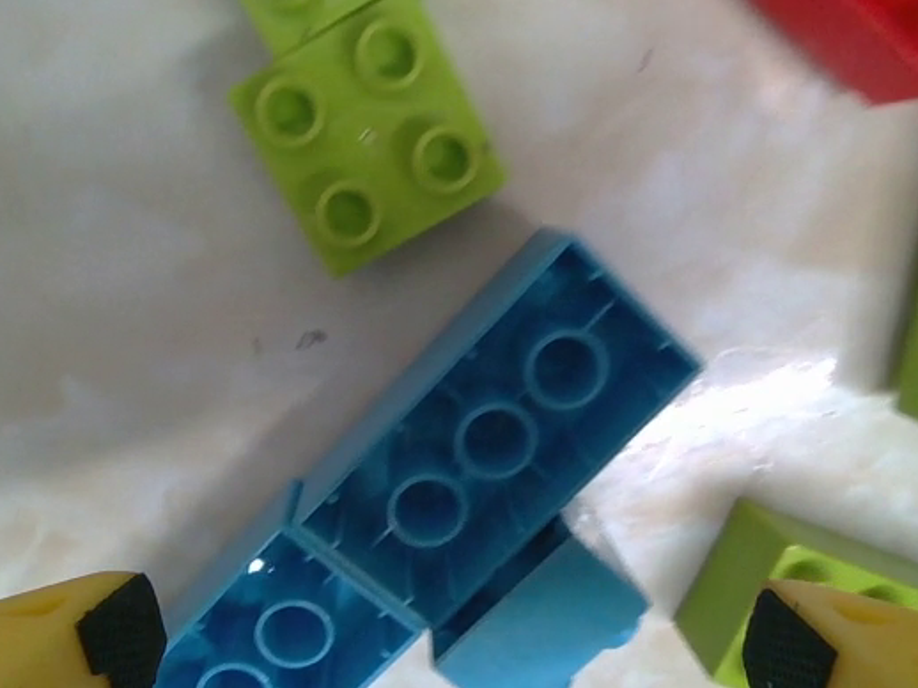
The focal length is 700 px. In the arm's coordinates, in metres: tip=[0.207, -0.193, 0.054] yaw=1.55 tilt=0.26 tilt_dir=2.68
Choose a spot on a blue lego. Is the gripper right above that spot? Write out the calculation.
Blue lego: at (553, 607)
Spot straight below the gripper: (435, 535)
Offset right in the picture ≈ 0.019 m
Offset up in the picture ≈ -0.012 m
Picture right, in the arm's axes = (cos(yaw), sin(yaw)) = (cos(1.55), sin(1.55)) = (0.021, 1.000)
Picture up, in the arm's axes = (-sin(yaw), cos(yaw)) = (-1.000, 0.021)
Move = offset right × picture right + offset up × picture up = 0.019 × (0.021, 1.000) + (-0.012) × (-1.000, 0.021) = (0.012, 0.019) m
Goal = tip + move = (0.207, -0.193) + (0.012, 0.019) = (0.219, -0.174) m
Length of the move = √(0.012² + 0.019²) = 0.022 m
Lined up (within 0.02 m)? 0.022 ≥ 0.02, so no
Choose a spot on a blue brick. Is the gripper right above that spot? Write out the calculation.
Blue brick: at (289, 644)
Spot straight below the gripper: (435, 535)
Offset right in the picture ≈ -0.025 m
Offset up in the picture ≈ -0.022 m
Picture right, in the arm's axes = (cos(yaw), sin(yaw)) = (cos(1.55), sin(1.55)) = (0.021, 1.000)
Picture up, in the arm's axes = (-sin(yaw), cos(yaw)) = (-1.000, 0.021)
Move = offset right × picture right + offset up × picture up = -0.025 × (0.021, 1.000) + (-0.022) × (-1.000, 0.021) = (0.021, -0.025) m
Goal = tip + move = (0.207, -0.193) + (0.021, -0.025) = (0.228, -0.218) m
Length of the move = √(0.021² + (-0.025)²) = 0.033 m
Lined up (within 0.02 m)? 0.033 ≥ 0.02, so no
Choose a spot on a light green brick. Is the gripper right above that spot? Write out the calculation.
Light green brick: at (369, 133)
Spot straight below the gripper: (435, 535)
Offset right in the picture ≈ -0.009 m
Offset up in the picture ≈ 0.064 m
Picture right, in the arm's axes = (cos(yaw), sin(yaw)) = (cos(1.55), sin(1.55)) = (0.021, 1.000)
Picture up, in the arm's axes = (-sin(yaw), cos(yaw)) = (-1.000, 0.021)
Move = offset right × picture right + offset up × picture up = -0.009 × (0.021, 1.000) + 0.064 × (-1.000, 0.021) = (-0.064, -0.008) m
Goal = tip + move = (0.207, -0.193) + (-0.064, -0.008) = (0.143, -0.201) m
Length of the move = √((-0.064)² + (-0.008)²) = 0.064 m
Lined up (within 0.02 m)? 0.064 ≥ 0.02, so no
